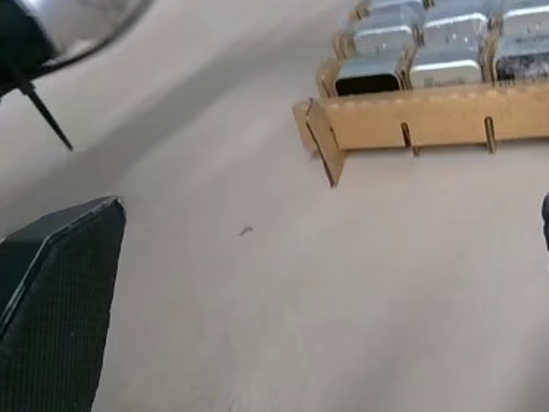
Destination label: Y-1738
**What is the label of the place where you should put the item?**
The destination label is Y-1738.

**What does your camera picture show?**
It shows a pale surface with a brown slotted holder of silvery metal pieces at the upper right, a black ridged object at the lower left, and a dark and shiny object at the upper left.

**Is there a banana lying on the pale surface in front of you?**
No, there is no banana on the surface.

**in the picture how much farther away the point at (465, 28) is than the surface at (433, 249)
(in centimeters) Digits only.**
6.2

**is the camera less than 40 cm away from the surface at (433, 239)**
Yes.

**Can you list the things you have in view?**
Brown slotted holder, silvery metal pieces, black ridged object, dark and shiny object, pale surface, small dark speck

